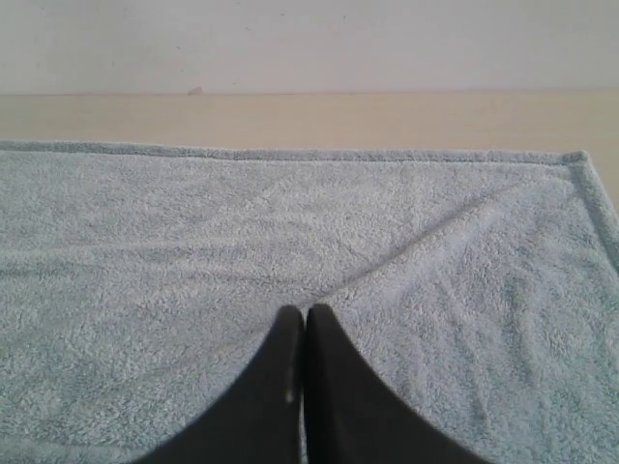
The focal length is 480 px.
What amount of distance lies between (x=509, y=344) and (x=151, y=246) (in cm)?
27.6

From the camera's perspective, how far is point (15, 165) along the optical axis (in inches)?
19.96

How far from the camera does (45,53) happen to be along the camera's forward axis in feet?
2.060

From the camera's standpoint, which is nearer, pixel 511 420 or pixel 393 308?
pixel 511 420

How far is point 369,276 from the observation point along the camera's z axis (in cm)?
35.6

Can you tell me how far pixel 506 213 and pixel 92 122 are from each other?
487mm

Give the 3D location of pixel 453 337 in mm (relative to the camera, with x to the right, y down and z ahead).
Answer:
(94, 81, 311)

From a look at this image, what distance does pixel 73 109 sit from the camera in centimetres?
62.7

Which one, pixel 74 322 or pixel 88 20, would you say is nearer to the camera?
pixel 74 322

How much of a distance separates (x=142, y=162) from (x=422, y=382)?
0.360 metres

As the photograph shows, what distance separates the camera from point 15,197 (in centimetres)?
45.7

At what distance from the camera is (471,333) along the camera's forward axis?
0.314 m

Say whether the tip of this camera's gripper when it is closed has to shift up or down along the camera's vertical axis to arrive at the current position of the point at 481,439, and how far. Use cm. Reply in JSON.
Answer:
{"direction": "down", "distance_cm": 8.9}

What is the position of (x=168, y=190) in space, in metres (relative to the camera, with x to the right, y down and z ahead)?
(-0.134, -0.021, 0.460)

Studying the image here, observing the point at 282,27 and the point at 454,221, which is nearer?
the point at 454,221

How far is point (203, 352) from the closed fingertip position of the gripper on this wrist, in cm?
20.7

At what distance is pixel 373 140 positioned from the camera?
533 mm

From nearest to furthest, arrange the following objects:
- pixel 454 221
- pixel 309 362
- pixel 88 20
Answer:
pixel 309 362 < pixel 454 221 < pixel 88 20

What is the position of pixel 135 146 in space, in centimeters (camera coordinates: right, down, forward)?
(-18.8, -7.3, 52.3)

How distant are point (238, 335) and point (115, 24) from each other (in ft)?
1.524

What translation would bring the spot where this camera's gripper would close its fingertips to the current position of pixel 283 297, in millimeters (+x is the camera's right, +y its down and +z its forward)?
(-17, 29, 223)

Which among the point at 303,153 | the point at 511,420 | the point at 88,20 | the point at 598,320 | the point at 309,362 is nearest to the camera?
the point at 309,362

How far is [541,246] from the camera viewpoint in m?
0.380

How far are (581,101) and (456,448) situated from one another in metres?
0.640

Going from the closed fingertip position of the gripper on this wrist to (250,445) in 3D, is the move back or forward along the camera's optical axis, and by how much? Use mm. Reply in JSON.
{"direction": "back", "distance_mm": 58}

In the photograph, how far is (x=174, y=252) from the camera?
38.5 cm

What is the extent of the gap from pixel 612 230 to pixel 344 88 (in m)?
0.364
